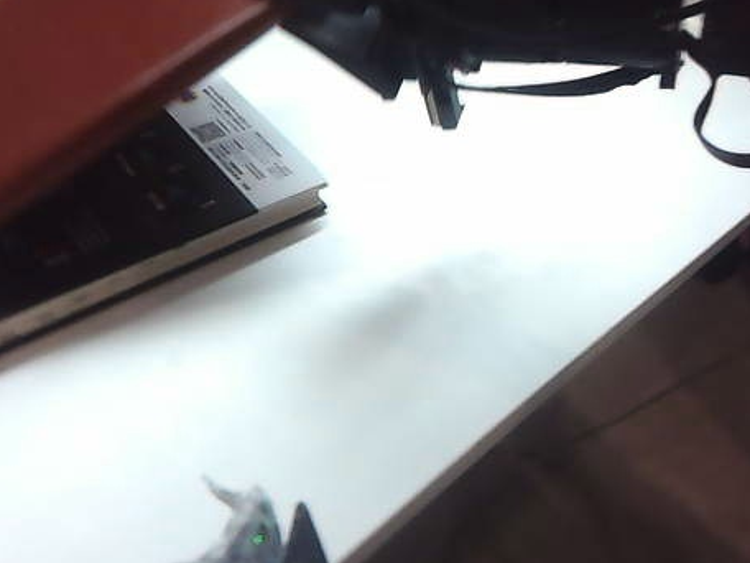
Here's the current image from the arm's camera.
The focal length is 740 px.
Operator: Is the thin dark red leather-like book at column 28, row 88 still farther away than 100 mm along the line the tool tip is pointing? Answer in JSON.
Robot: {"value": true}
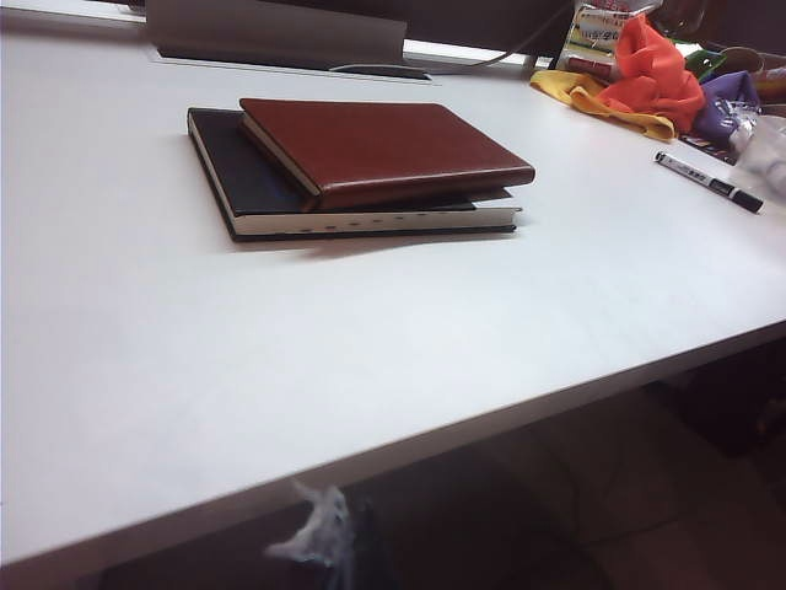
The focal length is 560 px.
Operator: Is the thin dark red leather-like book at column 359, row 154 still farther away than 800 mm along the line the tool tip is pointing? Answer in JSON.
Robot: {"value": false}
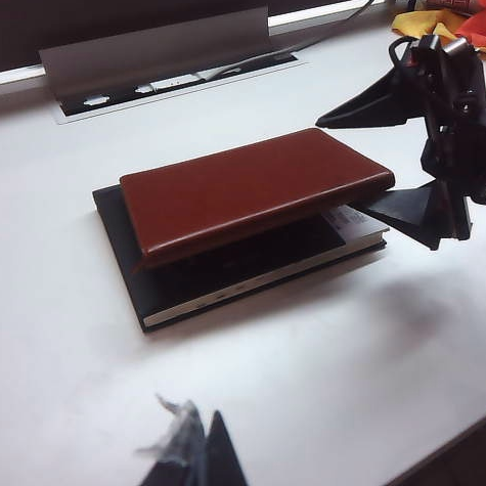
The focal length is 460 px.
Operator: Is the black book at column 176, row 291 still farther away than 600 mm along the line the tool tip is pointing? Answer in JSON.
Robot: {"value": false}
